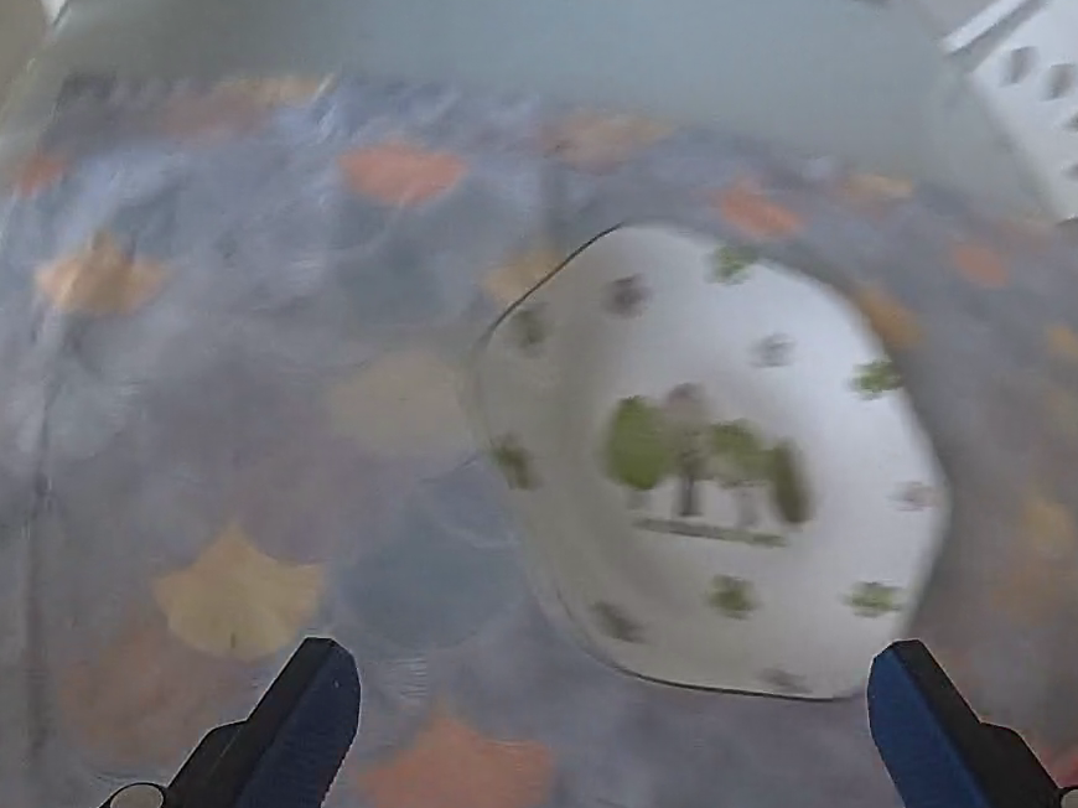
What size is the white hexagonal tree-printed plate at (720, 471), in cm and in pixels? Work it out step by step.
Physical span ~ 18.7 cm
Edges: (625, 226), (802, 699)
Span in pixels = sqrt((802 - 625)**2 + (699 - 226)**2) = 505 px
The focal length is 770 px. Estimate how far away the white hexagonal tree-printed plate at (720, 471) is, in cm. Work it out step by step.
Distance = focal length * physical span / span in pixels = 770 * 18.7 / 505 = 28.5 cm
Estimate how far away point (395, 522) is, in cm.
24.2
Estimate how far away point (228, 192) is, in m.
0.279
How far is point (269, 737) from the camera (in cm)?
8.2
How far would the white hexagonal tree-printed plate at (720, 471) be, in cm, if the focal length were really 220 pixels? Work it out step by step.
Distance = focal length * physical span / span in pixels = 220 * 18.7 / 505 = 8.1 cm
